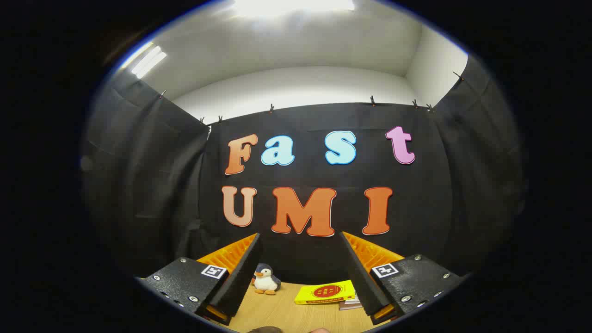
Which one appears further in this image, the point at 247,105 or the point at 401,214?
the point at 247,105

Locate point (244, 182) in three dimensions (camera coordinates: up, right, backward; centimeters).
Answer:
(-8.2, -38.9, -99.6)

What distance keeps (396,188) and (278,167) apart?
2.402 feet

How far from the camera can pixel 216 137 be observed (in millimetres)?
1232

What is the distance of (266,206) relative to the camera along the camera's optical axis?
2.954ft

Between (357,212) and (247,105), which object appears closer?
(357,212)

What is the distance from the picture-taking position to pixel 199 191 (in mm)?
1108

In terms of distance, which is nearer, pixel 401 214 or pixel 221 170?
pixel 401 214

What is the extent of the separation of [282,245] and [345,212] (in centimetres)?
42.7

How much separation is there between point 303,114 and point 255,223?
92.9 cm

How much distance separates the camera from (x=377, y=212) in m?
0.73

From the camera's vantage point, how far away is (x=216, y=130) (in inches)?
50.09

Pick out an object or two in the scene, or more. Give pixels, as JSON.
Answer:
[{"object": "small penguin toy", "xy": [266, 280]}, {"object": "yellow book", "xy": [325, 292]}, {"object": "wooden worktop", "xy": [277, 314]}]

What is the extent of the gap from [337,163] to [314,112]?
0.48 meters

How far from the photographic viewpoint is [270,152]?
1.01m

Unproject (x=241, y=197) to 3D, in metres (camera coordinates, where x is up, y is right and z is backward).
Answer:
(-0.194, -0.409, -0.976)

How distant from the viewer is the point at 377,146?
829 millimetres

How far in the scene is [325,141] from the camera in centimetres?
92.1
